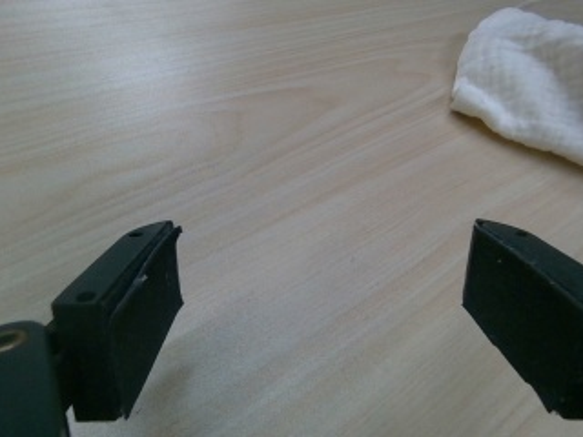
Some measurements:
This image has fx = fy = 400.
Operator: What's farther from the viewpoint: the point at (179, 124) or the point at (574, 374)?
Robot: The point at (179, 124)
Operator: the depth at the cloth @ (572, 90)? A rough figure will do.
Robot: 9 in
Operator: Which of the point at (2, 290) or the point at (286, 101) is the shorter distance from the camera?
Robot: The point at (2, 290)
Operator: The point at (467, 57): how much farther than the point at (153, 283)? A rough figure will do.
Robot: 7 in
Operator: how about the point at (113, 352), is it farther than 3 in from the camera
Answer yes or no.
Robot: No
